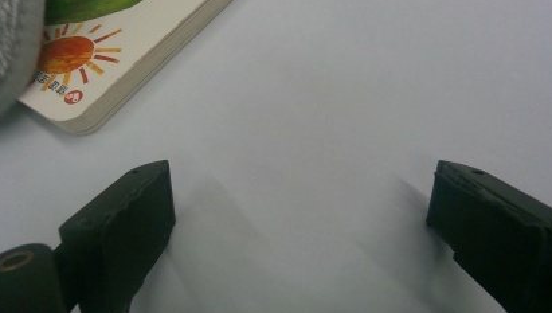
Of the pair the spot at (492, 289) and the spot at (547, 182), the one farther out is the spot at (547, 182).
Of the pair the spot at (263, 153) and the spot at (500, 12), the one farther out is the spot at (500, 12).
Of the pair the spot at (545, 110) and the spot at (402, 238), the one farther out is the spot at (545, 110).
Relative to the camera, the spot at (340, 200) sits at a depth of 12.3 cm.
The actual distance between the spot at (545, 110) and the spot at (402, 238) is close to 10.0 cm.
